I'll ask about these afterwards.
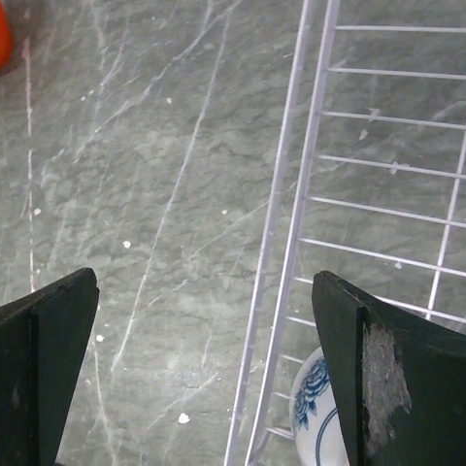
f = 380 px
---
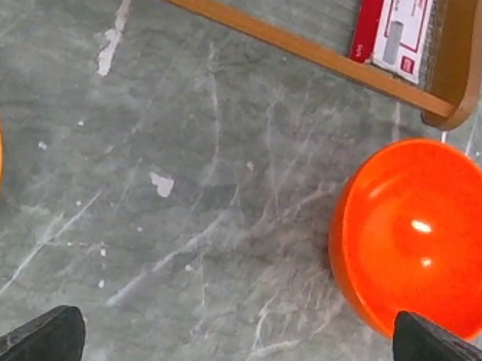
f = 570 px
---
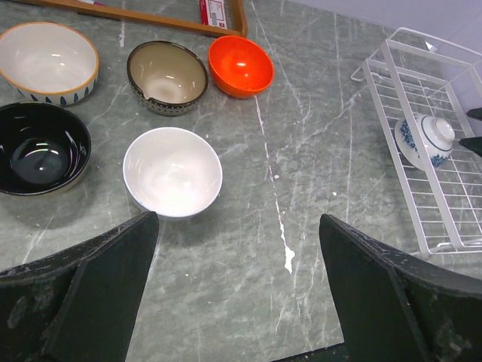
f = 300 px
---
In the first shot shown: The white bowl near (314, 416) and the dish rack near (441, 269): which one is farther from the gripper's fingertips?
The dish rack
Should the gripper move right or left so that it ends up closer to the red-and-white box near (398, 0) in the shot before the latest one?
Right
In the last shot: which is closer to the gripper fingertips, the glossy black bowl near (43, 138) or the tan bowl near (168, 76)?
The glossy black bowl
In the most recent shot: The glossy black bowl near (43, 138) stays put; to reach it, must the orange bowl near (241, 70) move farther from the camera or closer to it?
Closer
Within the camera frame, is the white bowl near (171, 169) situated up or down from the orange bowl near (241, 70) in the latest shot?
Down
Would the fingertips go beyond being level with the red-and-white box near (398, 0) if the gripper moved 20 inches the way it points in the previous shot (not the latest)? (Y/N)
Y
